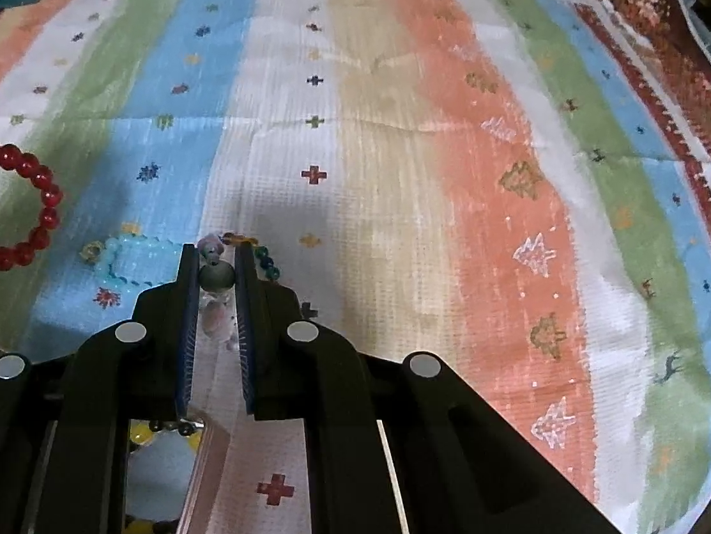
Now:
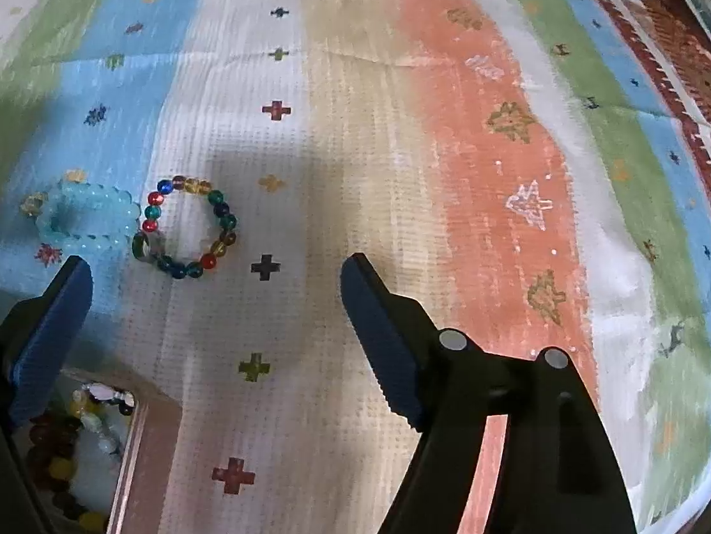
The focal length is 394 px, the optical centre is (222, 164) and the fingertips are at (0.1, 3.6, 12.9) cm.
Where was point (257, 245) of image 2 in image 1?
[298, 293]
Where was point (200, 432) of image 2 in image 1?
[246, 454]
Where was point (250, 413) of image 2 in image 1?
[291, 437]
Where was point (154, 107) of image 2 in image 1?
[203, 167]
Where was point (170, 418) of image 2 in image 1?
[222, 441]
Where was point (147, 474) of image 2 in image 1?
[206, 490]
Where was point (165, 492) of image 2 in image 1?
[213, 507]
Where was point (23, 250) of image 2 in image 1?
[82, 293]
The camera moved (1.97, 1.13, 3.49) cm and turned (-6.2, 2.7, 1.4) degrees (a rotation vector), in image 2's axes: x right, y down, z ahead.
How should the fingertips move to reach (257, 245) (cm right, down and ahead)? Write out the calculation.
Match in image 1: (298, 293)
Lens distortion: too large to triangulate
Estimated depth ≈ 22.4 cm
Right of the camera = (x − centre x) × depth ÷ focal length = (257 − 222) × 22.4 ÷ 394 = 2.0 cm
Down from the camera = (y − centre y) × depth ÷ focal length = (245 − 164) × 22.4 ÷ 394 = 4.6 cm
From the fingertips = (right, down, depth) − fingertips = (2.0, 4.6, 22.4) − (0.1, 3.6, 12.9) = (1.9, 1.0, 9.5) cm
Between the fingers? no
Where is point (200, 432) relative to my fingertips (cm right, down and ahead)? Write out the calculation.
Match in image 1: (246, 454)
Lens distortion: too large to triangulate
Estimated depth ≈ 16.4 cm
Right of the camera ≈ -1.1 cm
Down from the camera ≈ 13.4 cm
From the fingertips = (right, down, depth) − fingertips = (-1.1, 13.4, 16.4) − (0.1, 3.6, 12.9) = (-1.2, 9.8, 3.5) cm
Between the fingers? no
